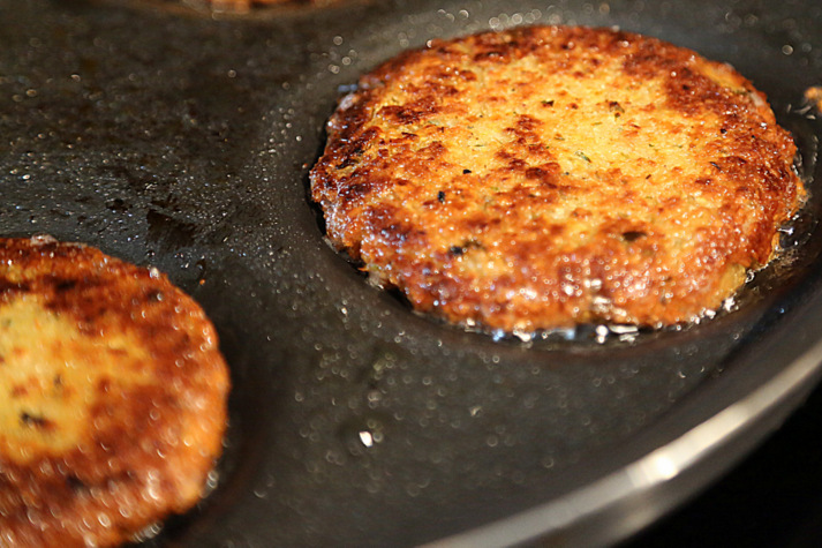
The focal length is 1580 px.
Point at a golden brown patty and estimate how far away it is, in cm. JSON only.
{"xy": [557, 179], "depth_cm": 26.7}
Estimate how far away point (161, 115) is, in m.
0.290
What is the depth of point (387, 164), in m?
0.273
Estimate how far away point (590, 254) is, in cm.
25.6
